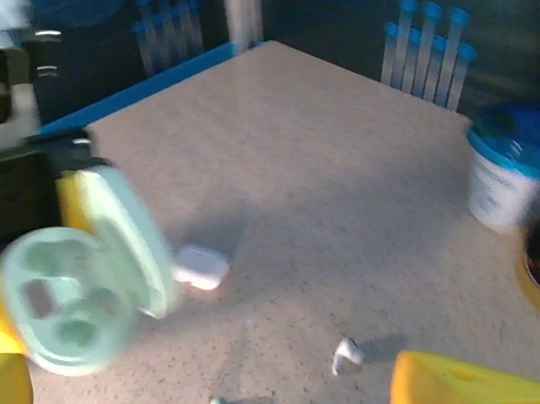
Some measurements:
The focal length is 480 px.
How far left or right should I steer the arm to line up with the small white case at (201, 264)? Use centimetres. 0.4 to the left
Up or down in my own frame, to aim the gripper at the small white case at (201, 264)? down
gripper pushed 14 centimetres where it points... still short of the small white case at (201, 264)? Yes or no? yes
